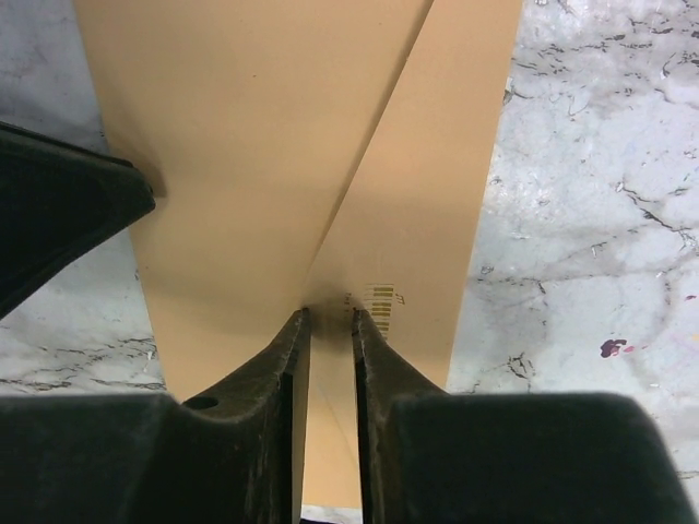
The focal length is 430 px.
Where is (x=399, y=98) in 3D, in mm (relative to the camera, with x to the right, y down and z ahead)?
(12, -45, 115)

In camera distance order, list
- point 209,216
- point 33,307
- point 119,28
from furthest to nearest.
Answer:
point 33,307 > point 209,216 > point 119,28

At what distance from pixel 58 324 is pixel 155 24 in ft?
0.38

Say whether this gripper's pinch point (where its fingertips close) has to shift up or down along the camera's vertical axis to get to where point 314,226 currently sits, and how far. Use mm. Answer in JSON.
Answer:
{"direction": "up", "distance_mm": 31}

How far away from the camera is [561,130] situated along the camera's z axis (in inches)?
4.67

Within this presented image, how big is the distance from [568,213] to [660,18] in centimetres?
5.3

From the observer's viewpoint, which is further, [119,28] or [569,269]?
[569,269]

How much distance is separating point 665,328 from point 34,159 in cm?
19.8

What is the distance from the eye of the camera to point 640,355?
0.16 m

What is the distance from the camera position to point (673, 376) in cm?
16.4

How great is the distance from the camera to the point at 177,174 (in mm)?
126

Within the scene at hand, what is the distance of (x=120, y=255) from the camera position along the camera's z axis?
14.2 centimetres

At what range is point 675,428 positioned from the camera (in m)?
0.18

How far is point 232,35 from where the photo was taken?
0.11 meters

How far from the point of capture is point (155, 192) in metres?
0.13

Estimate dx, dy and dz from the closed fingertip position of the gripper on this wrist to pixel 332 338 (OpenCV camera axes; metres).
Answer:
(-0.002, 0.007, 0.006)

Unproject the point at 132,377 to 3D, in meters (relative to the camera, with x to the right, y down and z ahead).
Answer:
(-0.088, 0.045, 0.170)

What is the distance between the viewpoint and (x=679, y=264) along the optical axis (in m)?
0.14

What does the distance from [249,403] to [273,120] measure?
0.255 feet

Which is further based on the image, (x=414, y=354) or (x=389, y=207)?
(x=414, y=354)

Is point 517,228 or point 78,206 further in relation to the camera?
point 517,228

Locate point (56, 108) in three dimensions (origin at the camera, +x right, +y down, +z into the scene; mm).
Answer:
(-83, -44, 119)

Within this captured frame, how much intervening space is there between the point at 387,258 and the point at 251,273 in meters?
0.04

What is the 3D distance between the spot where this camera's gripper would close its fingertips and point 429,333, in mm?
34

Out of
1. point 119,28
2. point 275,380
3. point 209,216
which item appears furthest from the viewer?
point 209,216

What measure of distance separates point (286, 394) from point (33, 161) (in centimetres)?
7.7

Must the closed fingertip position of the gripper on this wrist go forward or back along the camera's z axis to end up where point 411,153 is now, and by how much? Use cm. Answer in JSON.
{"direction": "back", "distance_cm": 2.7}
